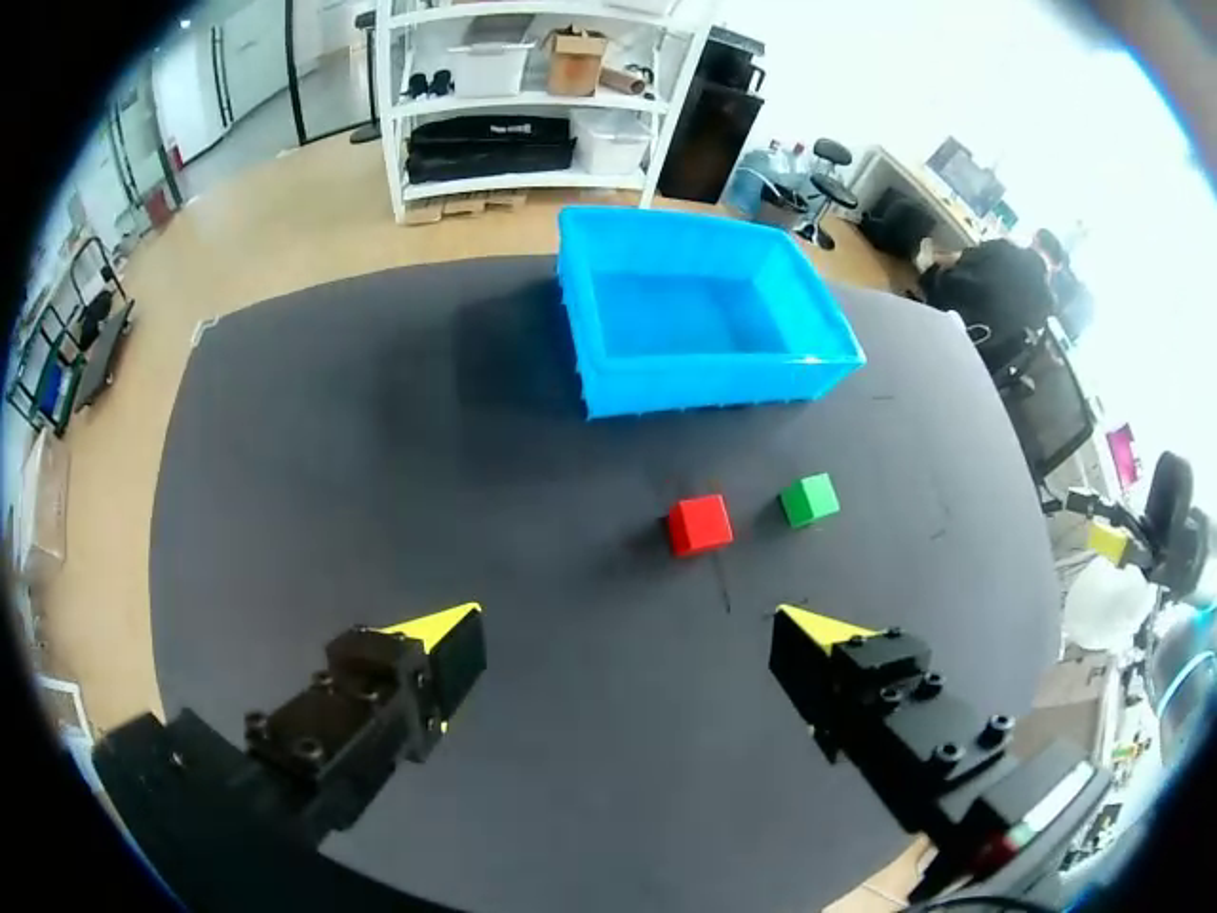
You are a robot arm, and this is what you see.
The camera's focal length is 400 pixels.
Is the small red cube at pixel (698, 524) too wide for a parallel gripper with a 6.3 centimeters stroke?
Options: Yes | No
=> No
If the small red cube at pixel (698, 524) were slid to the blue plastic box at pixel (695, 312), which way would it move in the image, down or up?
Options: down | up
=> up
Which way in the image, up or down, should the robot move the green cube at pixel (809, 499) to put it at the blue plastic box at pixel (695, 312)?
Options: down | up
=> up
